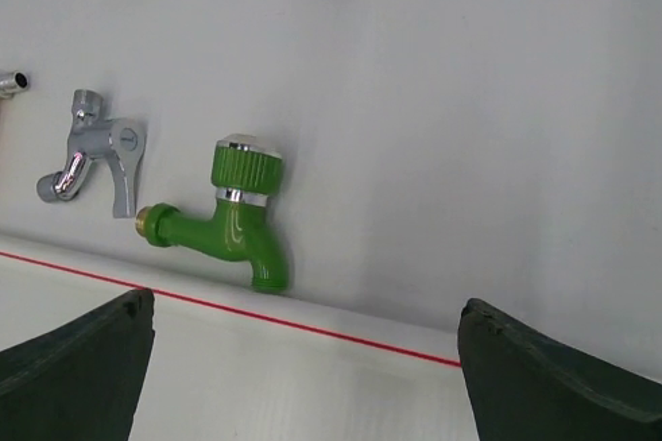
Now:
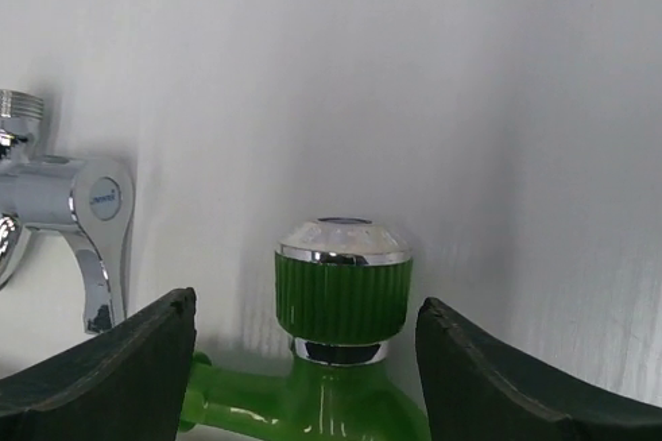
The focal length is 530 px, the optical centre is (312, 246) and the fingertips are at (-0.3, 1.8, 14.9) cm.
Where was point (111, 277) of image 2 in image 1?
[129, 182]
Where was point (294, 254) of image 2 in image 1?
[223, 144]
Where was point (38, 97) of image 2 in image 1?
[101, 95]
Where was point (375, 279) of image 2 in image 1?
[261, 160]
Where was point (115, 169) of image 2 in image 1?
[134, 125]
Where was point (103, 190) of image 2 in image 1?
[127, 135]
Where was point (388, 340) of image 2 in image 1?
[267, 196]
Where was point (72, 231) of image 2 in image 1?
[110, 155]
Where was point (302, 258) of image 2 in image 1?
[226, 145]
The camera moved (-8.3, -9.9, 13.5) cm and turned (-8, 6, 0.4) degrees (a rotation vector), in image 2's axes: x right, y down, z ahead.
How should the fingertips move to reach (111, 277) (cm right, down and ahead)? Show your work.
Same point in image 1: (129, 182)
Lens distortion: small
With the camera's turn undone = (129, 182) rotated by (8, -6, -0.4) degrees = (57, 102)
Shift in y = 102 - 277 = -175 px
Pixels from centre = 102 - 246 = -144 px
Depth = (focal length · move down - pixels from centre · move ahead) / shift = (530 · (-9.9) - (-144) · 13.5) / (-175) = (-5247 - (-1944)) / (-175) = -3303 / (-175) = 18.9 cm
Right of the camera = (x - centre x) · depth / focal length = (111 - 312) · 18.9 / 530 = -7.2 cm
Down from the camera = (y - centre y) · depth / focal length = (277 - 246) · 18.9 / 530 = 1.1 cm
From the fingertips = (right, down, depth) - fingertips = (-7.2, 1.1, 18.9) - (-0.3, 1.8, 14.9) = (-6.9, -0.7, 4.0) cm
Is that point where the fingertips would close? no
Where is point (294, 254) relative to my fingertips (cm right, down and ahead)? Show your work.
Same point in image 1: (223, 144)
Lens distortion: small
With the camera's turn undone = (223, 144) rotated by (8, -6, -0.4) degrees = (159, 62)
Shift in y = 62 - 254 = -192 px
Pixels from centre = 62 - 246 = -184 px
Depth = (focal length · move down - pixels from centre · move ahead) / shift = (530 · (-9.9) - (-184) · 13.5) / (-192) = (-5247 - (-2484)) / (-192) = -2763 / (-192) = 14.4 cm
Right of the camera = (x - centre x) · depth / focal length = (294 - 312) · 14.4 / 530 = -0.5 cm
Down from the camera = (y - centre y) · depth / focal length = (254 - 246) · 14.4 / 530 = 0.2 cm
From the fingertips = (right, down, depth) - fingertips = (-0.5, 0.2, 14.4) - (-0.3, 1.8, 14.9) = (-0.2, -1.6, -0.5) cm
Is that point where the fingertips would close? maybe
